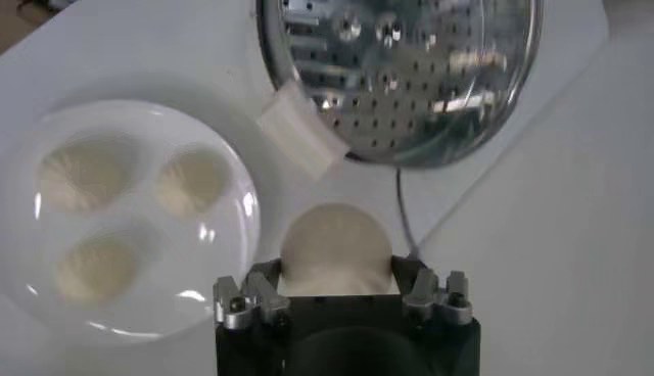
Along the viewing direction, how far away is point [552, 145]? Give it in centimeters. 71.7 cm
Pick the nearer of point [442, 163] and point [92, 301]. Point [442, 163]
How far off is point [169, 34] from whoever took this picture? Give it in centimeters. 43.0 cm
